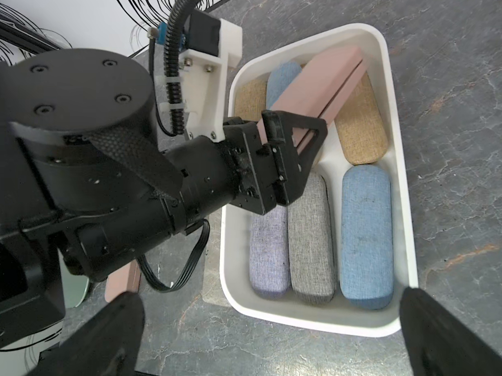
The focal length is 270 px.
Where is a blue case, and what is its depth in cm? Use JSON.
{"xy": [367, 227], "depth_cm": 33.2}
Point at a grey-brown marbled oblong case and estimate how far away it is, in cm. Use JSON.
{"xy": [313, 273], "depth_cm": 35.0}
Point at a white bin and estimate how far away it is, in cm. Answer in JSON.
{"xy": [340, 317], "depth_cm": 31.2}
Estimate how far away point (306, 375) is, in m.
0.36
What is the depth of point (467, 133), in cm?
33.8
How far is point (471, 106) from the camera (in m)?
0.34
